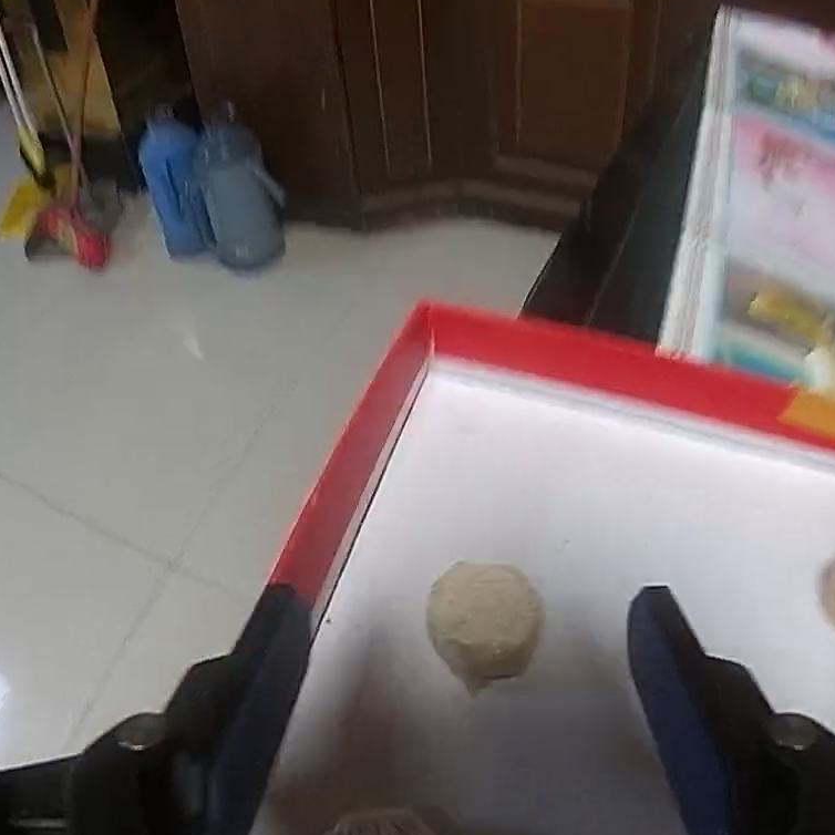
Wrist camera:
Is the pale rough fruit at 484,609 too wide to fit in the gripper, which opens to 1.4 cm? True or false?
true

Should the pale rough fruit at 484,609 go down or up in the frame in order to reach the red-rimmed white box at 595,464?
up

